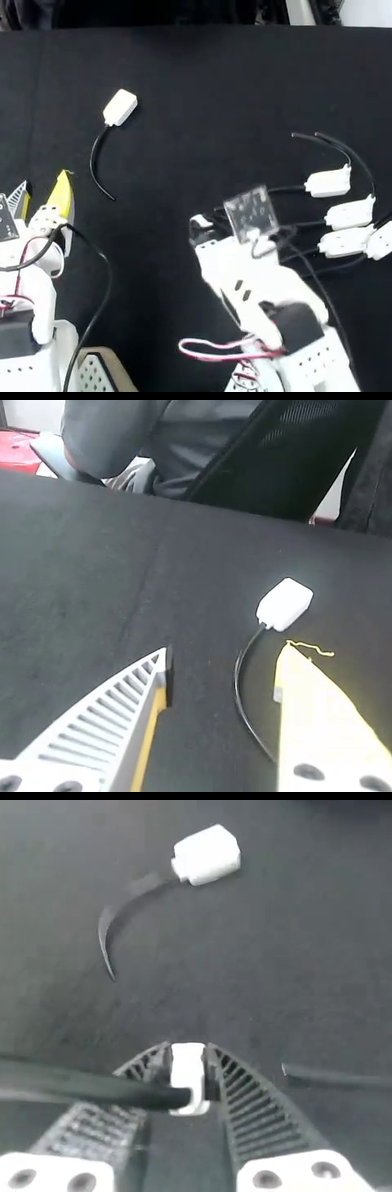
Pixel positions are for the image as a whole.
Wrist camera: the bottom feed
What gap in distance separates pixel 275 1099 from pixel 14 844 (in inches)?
13.54

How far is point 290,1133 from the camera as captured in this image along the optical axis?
85mm

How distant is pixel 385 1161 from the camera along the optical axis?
180 mm

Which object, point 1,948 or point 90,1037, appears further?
point 1,948

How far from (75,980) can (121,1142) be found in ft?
0.606

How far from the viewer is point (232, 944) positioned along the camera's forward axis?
256 mm

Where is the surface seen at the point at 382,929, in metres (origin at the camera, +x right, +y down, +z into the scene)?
(0.127, -0.045, 0.250)

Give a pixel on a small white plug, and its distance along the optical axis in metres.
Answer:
[189, 1078], 0.114 metres

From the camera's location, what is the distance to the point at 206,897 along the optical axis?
0.920 ft

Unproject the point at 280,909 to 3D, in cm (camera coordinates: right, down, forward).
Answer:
(6.1, -6.3, 26.8)

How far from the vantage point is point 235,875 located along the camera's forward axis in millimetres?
290

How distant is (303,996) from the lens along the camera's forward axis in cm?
23.0

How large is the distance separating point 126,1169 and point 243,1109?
3.0 cm

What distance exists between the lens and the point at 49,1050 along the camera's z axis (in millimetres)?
227

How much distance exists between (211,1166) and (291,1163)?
0.124 meters

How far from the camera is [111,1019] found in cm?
23.4

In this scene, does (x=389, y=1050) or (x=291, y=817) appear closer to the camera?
(x=389, y=1050)

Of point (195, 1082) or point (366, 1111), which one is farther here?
point (366, 1111)
